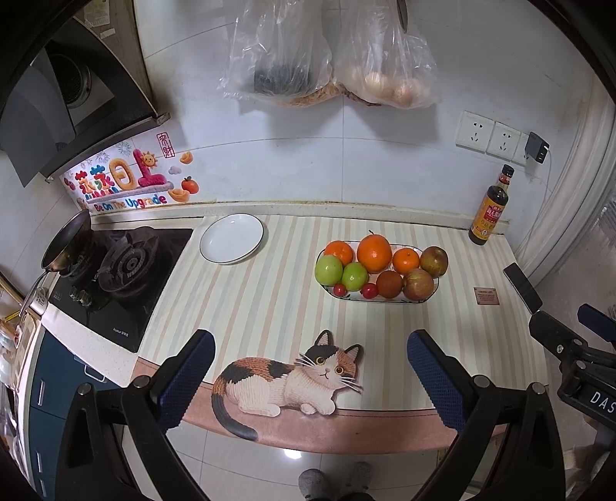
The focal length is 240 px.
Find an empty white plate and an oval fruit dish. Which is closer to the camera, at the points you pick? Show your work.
Empty white plate: pixel (231, 238), depth ≈ 61.1 cm
Oval fruit dish: pixel (381, 299), depth ≈ 45.9 cm
Depths: 45.9 < 61.1
Closer: oval fruit dish
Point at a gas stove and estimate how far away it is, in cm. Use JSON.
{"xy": [115, 274], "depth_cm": 53.6}
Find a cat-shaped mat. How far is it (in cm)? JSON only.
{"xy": [288, 380], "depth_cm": 38.8}
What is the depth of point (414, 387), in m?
0.36
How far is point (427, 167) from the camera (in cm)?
48.2
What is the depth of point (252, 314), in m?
0.48
